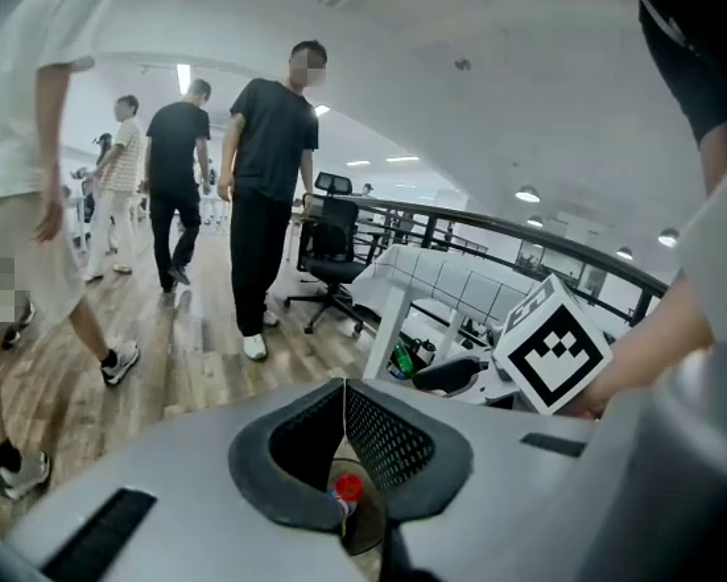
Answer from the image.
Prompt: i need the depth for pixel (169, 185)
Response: 94 cm

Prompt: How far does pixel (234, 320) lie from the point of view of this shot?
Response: 120 cm

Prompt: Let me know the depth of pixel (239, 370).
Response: 86 cm

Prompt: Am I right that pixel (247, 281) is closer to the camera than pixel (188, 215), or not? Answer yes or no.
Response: yes

